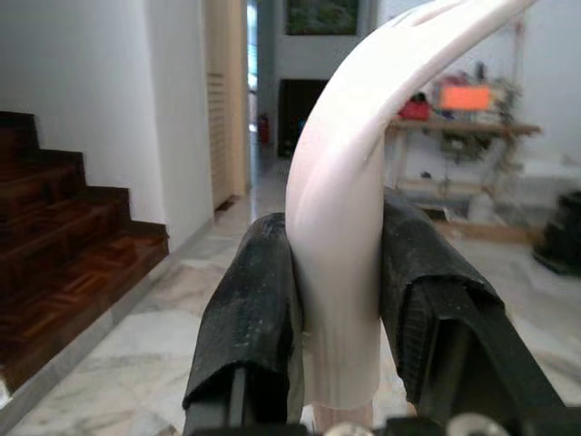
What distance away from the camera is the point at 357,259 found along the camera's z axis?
7.2 centimetres

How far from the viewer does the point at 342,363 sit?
0.09 m

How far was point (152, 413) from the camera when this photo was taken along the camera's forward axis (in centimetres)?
96.9

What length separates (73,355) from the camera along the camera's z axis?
1.10 meters

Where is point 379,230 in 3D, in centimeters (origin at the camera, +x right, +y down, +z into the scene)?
(1.7, 0.4, 7.2)

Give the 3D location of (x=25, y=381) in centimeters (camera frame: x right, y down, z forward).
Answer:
(-68.7, 44.0, 94.6)

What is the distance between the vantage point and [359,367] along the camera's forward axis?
3.50 inches

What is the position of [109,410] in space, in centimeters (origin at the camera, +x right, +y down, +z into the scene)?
(-48.6, 53.0, 97.4)

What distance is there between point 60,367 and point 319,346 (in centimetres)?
124.9

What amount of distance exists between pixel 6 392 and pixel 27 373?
0.06 m

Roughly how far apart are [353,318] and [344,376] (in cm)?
1.9

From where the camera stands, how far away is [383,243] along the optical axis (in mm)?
74

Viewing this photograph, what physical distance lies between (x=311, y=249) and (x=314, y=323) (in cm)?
2.1

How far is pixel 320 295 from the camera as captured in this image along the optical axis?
7.7 centimetres

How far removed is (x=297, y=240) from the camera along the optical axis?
7.3 cm

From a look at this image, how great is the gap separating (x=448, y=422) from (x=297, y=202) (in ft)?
0.20

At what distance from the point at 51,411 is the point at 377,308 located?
1.21 metres

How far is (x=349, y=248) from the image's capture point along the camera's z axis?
0.07m
